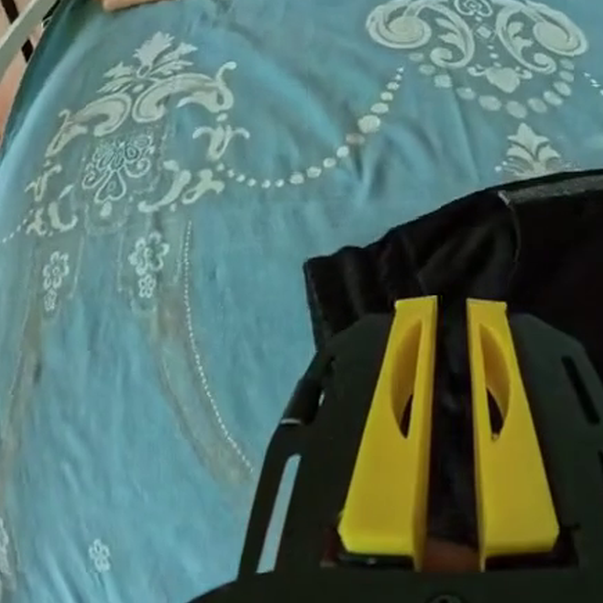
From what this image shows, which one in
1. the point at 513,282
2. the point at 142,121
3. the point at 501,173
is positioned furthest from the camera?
the point at 142,121

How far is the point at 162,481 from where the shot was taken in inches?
11.44

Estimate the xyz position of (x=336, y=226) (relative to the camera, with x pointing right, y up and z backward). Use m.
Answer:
(0.026, 0.060, -0.316)

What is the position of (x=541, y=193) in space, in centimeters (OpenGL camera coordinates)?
(17.1, 8.4, -24.3)

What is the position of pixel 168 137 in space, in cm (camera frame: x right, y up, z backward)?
(-15.1, 16.8, -40.1)

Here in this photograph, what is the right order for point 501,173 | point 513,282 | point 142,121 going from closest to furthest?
point 513,282
point 501,173
point 142,121

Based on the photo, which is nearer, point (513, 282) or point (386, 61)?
point (513, 282)

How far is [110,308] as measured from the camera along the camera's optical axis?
351 mm

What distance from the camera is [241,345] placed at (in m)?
0.305

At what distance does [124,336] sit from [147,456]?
0.335ft

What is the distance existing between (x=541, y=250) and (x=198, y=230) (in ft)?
0.927

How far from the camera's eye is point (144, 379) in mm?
320

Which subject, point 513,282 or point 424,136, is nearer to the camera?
point 513,282

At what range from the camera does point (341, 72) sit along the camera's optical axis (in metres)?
0.373

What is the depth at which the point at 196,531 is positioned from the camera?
272mm

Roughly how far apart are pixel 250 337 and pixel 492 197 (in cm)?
21.1

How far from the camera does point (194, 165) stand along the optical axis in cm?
37.7

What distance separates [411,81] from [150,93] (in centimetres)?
30.8

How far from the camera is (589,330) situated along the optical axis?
216 millimetres

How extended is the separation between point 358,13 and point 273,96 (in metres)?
0.163

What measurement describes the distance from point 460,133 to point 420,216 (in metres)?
0.107

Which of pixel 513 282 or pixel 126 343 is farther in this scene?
pixel 126 343

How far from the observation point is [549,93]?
309 mm
